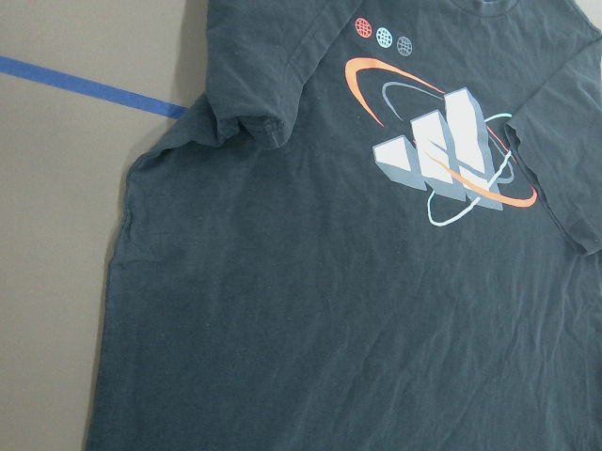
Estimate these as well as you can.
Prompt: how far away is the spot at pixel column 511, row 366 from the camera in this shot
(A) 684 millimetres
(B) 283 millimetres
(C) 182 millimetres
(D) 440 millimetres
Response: (D)

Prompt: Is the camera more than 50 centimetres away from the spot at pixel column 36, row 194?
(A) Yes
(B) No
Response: (B)

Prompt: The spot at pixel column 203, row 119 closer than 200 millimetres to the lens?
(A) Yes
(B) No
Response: (B)

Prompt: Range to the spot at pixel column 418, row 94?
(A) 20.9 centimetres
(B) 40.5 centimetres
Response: (B)

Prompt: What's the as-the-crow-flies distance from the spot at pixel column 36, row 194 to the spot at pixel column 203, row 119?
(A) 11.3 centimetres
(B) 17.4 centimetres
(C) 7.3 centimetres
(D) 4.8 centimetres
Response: (A)

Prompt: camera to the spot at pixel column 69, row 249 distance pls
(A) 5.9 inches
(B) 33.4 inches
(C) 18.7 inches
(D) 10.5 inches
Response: (D)

